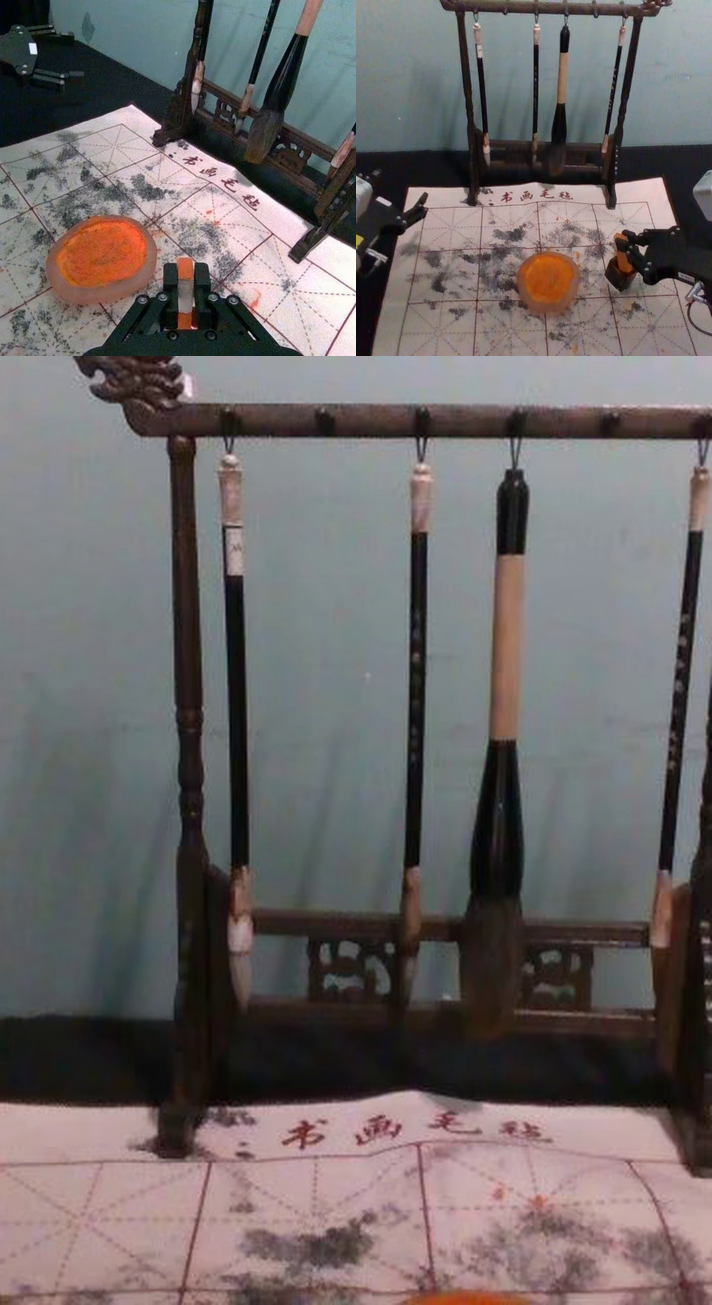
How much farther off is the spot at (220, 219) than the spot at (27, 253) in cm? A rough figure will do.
By about 5 cm.

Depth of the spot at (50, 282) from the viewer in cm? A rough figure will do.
26 cm from the camera.

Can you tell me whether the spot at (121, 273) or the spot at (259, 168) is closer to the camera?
It's the spot at (121, 273).

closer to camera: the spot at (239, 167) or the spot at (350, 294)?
the spot at (350, 294)

